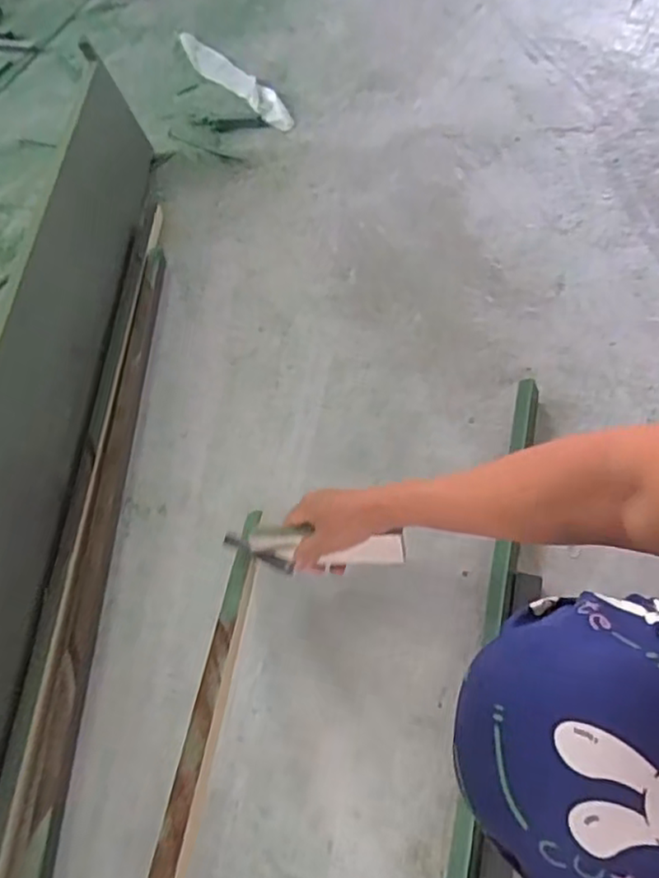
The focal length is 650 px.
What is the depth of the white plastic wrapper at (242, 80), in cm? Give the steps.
Endpoints: (178, 38), (294, 124)
True size ~ 25.6 cm
Apparent size = sqrt((294 - 178)**2 + (124 - 38)**2) = 144 px
Depth = focal length * true size / apparent size = 650 * 25.6 / 144 = 115.6 cm
